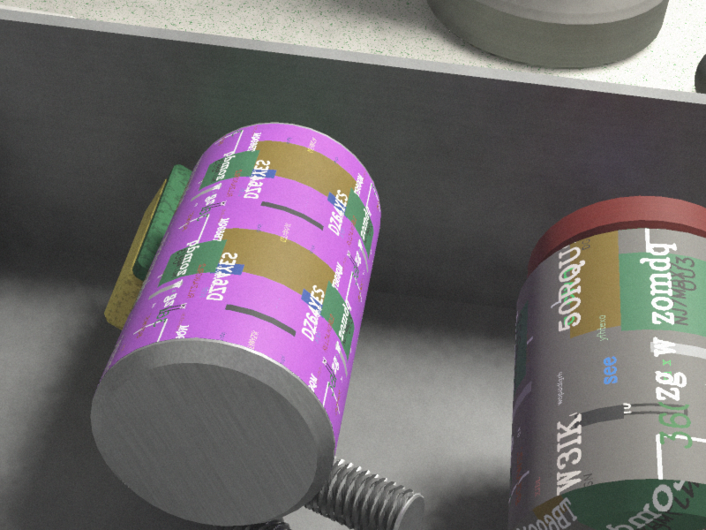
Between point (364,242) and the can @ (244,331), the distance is 3.2 inches.
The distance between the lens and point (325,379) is 13.2 inches.
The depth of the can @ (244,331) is 12.8 inches.
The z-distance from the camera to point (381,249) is 21.2 inches.
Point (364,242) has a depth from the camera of 15.6 inches.
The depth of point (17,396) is 19.6 inches.
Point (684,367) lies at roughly 14.2 inches from the camera.
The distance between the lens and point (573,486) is 13.5 inches.
